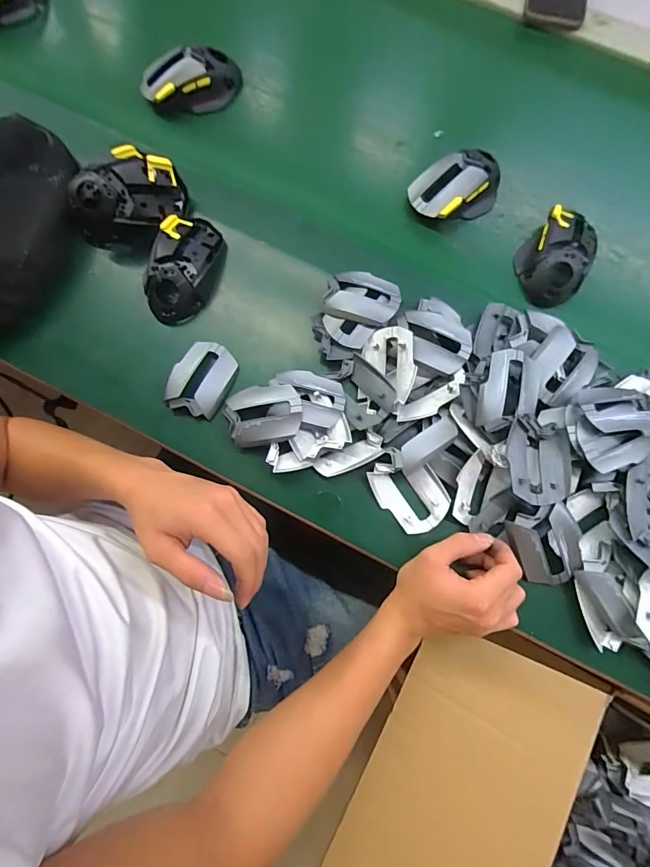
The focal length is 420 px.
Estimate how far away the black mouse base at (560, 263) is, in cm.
46.8
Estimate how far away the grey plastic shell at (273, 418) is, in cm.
42.2
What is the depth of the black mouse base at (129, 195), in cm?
44.0
